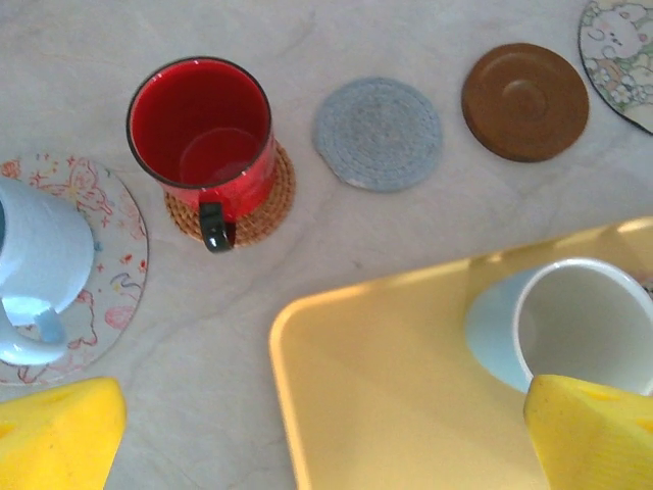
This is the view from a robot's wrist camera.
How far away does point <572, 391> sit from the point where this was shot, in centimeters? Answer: Approximately 7.8 cm.
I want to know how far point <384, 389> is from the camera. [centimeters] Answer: Approximately 30.1 cm.
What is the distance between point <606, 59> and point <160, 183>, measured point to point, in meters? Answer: Approximately 0.402 m.
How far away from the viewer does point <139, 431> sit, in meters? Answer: Approximately 0.293 m.
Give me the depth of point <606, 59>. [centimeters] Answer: Approximately 36.3 cm.
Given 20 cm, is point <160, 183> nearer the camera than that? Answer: No.
